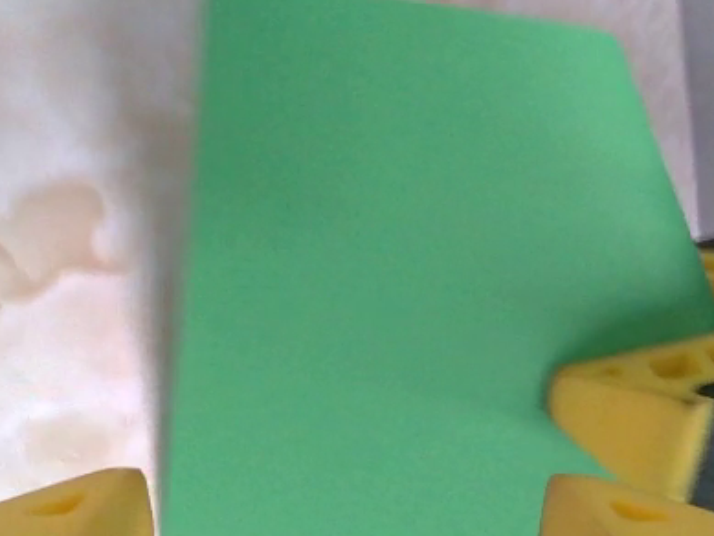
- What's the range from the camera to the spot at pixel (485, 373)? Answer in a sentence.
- It's roughly 17.8cm from the lens.
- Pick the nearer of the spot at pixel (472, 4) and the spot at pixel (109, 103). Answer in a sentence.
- The spot at pixel (109, 103) is closer to the camera.
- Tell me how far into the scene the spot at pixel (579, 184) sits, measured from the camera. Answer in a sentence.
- The depth is 16.5cm.
